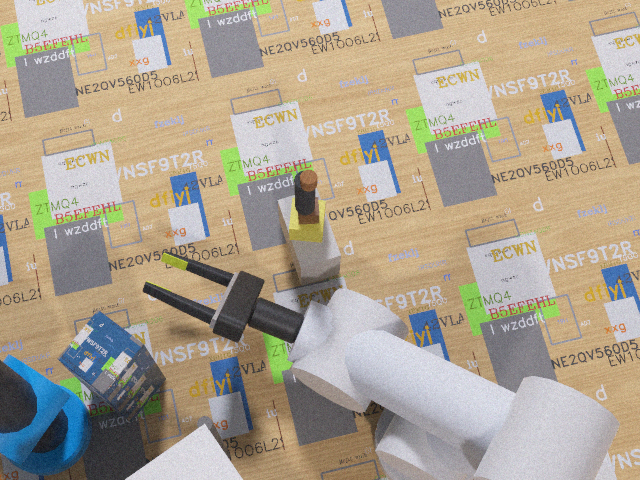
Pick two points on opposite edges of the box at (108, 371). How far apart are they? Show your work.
Actual span ≈ 8.1 cm
Opposite edges: (92, 392), (135, 338)
Span in the image = √((135 − 92)² + (392 − 338)²) = 69 px
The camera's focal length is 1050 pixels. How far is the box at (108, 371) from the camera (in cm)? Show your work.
Distance from the camera = focal length × actual span / span in the image = 1050 × 8.1 / 69 = 123.3 cm
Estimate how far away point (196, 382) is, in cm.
140.7
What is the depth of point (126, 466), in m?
1.37
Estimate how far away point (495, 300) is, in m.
1.45
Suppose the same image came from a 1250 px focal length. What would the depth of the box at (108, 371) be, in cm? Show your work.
Distance from the camera = focal length × actual span / span in the image = 1250 × 8.1 / 69 = 146.7 cm
